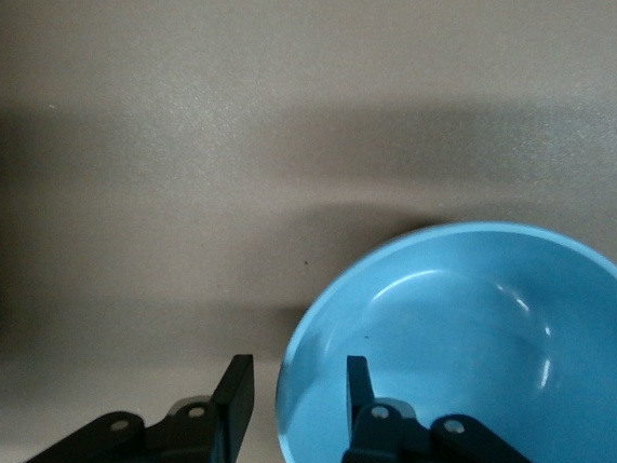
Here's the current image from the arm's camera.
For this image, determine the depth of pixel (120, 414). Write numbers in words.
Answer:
Eleven centimetres
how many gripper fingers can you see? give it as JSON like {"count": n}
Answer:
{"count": 2}
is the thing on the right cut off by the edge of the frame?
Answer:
Yes, it runs out of the frame on the right and at the bottom.
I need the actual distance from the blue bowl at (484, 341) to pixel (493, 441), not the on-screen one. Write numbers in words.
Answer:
Eight centimetres
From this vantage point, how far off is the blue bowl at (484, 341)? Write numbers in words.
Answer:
Eighteen centimetres
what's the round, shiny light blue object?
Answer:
It's a bowl.
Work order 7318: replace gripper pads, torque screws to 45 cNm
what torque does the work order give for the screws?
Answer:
45 cNm
